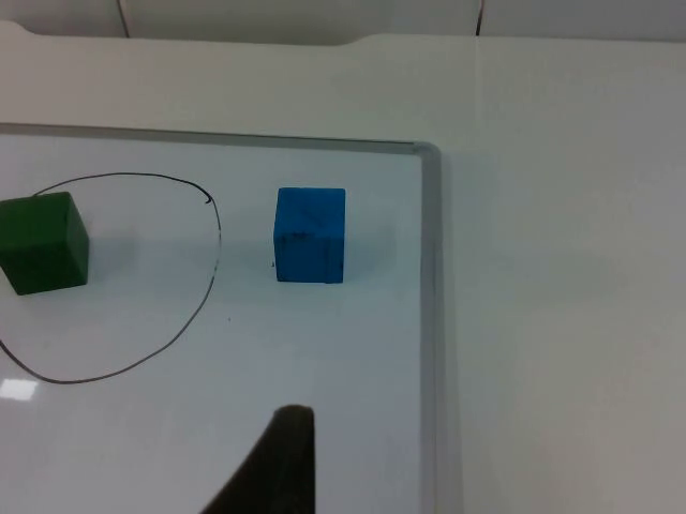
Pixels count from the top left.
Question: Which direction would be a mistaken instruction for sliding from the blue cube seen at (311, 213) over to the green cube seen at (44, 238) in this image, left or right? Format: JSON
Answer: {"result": "right"}

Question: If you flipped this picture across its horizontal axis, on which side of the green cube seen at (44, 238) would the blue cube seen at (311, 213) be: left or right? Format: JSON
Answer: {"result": "right"}

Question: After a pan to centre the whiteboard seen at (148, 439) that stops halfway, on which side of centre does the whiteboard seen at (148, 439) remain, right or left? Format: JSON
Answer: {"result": "left"}

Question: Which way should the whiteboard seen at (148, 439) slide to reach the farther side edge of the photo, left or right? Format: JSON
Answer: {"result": "right"}

